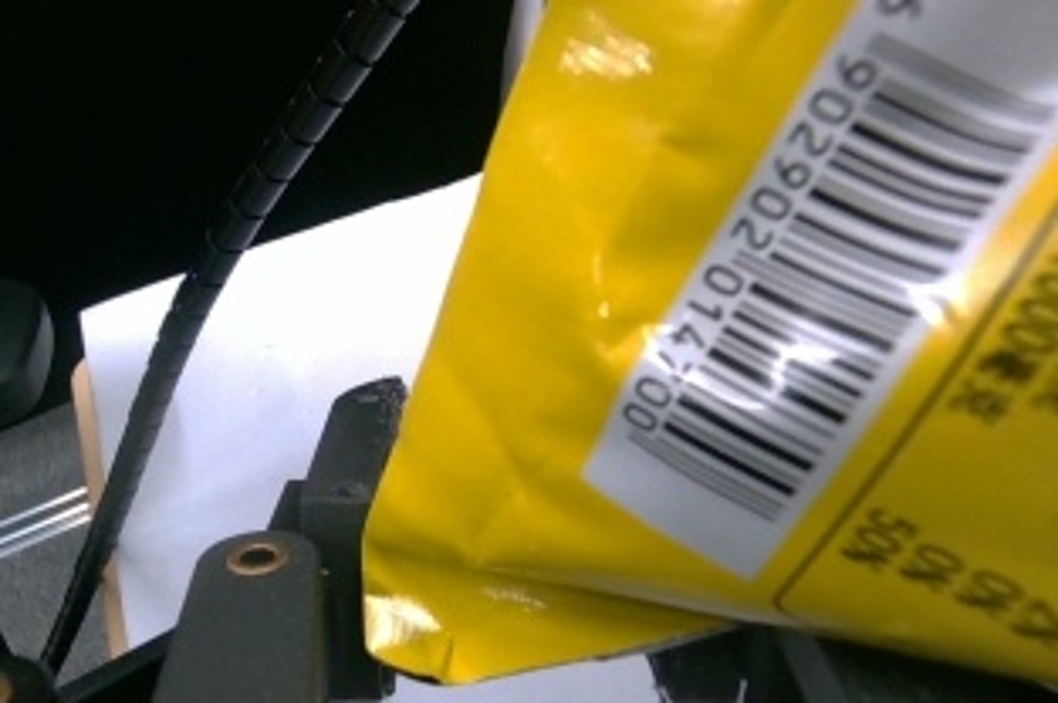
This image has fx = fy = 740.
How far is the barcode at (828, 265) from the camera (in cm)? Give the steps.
Actual span ≈ 1.1 cm
Edges: (774, 229), (914, 324)
Apparent span = √((914 − 774)² + (324 − 229)²) = 169 px
Distance = focal length × actual span ÷ apparent span = 740 × 1.1 ÷ 169 = 4.8 cm
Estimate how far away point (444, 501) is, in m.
0.067
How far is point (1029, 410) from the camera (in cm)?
4.7
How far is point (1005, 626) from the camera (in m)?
0.052
